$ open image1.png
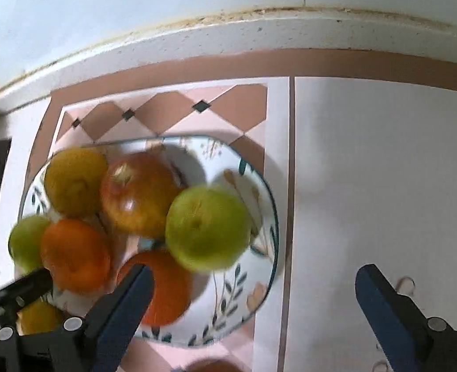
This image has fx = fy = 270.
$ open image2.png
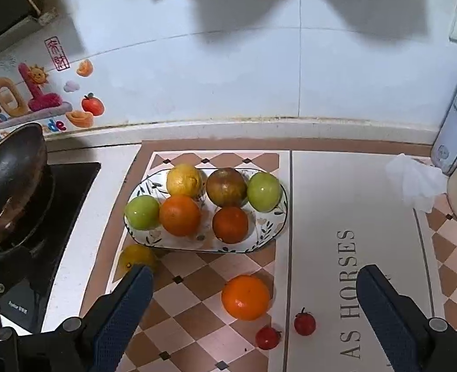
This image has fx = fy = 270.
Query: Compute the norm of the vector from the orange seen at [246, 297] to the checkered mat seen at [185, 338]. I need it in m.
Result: 0.114 m
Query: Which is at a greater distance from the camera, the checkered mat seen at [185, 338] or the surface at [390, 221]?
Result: the surface at [390, 221]
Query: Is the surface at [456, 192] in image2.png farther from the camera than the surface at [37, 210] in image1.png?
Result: yes
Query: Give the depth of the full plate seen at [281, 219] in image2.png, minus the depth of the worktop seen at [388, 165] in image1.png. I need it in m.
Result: 0.211 m
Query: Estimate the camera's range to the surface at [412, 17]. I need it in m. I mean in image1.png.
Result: 0.170 m
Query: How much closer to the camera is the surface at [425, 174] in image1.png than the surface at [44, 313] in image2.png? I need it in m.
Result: 0.197 m
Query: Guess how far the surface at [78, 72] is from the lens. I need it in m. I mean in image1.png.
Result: 0.281 m
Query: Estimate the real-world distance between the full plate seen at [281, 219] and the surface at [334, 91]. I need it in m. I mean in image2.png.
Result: 0.251 m
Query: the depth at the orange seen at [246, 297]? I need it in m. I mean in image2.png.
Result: 0.315 m
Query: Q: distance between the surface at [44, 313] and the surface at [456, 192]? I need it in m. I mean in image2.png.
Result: 0.778 m
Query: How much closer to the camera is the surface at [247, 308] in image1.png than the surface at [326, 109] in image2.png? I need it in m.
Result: 0.313 m
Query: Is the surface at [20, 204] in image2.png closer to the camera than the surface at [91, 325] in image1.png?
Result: no
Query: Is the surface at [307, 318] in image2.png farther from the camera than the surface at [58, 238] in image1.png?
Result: yes
